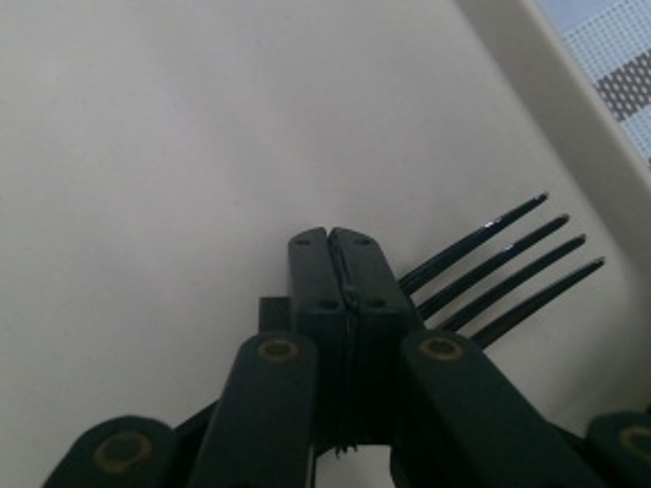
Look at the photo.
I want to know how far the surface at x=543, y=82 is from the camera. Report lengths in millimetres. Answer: 114 mm
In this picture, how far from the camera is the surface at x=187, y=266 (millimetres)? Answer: 111 mm
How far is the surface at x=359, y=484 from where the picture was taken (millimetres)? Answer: 109 mm
